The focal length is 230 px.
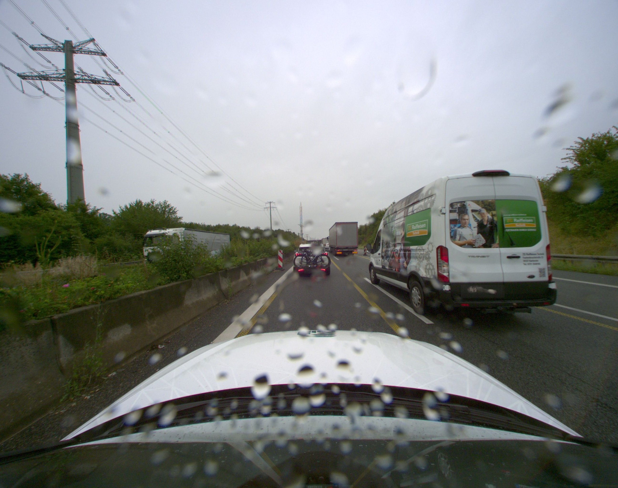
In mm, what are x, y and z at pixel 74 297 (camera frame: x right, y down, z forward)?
(-3244, 736, 3143)

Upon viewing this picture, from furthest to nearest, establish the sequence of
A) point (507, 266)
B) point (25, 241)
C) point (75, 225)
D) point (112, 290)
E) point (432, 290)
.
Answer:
point (75, 225) > point (25, 241) > point (432, 290) > point (507, 266) > point (112, 290)

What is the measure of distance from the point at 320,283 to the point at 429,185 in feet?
17.8

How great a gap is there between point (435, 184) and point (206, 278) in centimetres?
544

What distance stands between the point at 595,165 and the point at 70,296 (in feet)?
100

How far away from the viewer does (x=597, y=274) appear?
9.92 meters

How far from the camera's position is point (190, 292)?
4.93m

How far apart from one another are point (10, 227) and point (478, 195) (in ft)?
99.0

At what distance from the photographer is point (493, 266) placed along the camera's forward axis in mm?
3722

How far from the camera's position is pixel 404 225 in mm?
5611

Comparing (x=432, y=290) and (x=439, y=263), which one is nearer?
(x=439, y=263)

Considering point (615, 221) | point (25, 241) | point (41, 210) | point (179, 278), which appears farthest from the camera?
point (41, 210)

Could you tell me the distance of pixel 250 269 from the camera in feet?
30.8

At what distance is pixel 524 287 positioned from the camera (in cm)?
362

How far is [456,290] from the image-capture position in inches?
146

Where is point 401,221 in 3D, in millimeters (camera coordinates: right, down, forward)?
(2229, -514, 5828)

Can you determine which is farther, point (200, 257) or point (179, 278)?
point (200, 257)

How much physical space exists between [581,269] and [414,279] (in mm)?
12076

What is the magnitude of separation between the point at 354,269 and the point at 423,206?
8.86 m

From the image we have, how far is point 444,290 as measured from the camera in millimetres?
3918

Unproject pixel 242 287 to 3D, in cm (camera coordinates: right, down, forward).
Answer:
(-239, 149, 784)

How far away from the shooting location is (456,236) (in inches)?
149

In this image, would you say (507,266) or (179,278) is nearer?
(507,266)
